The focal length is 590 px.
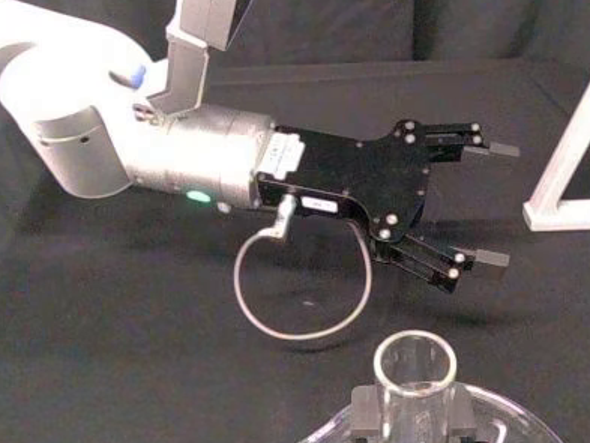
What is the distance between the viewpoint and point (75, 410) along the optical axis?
1.194 feet

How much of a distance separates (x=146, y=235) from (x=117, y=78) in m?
0.158

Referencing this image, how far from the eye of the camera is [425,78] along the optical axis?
704mm

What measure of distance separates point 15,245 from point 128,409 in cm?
20.0

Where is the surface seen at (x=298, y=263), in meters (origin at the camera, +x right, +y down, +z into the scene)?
(0.003, 0.032, 0.451)

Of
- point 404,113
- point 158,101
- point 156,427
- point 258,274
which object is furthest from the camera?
point 404,113

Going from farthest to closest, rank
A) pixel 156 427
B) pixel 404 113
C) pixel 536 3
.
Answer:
pixel 536 3
pixel 404 113
pixel 156 427

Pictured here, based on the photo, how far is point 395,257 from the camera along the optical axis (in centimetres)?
33.1

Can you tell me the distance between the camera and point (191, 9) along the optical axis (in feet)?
0.807

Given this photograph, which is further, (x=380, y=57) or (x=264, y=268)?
(x=380, y=57)

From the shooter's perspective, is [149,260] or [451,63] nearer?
[149,260]

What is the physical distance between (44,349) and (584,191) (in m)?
0.445

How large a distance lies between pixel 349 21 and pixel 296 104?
5.37 inches

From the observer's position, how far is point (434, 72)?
28.14 inches

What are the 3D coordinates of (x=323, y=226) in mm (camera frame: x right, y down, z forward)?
(24, 4, 483)

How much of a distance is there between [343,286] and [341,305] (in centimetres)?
1.9

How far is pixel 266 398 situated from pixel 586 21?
618mm

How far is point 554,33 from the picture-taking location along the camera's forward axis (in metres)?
0.716

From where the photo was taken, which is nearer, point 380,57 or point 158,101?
point 158,101

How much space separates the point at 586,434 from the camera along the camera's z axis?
1.053ft

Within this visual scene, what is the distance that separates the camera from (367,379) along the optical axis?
0.363 meters

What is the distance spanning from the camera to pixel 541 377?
35.4 centimetres

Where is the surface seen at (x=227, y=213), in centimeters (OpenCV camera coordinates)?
(-5.5, -0.6, 50.7)
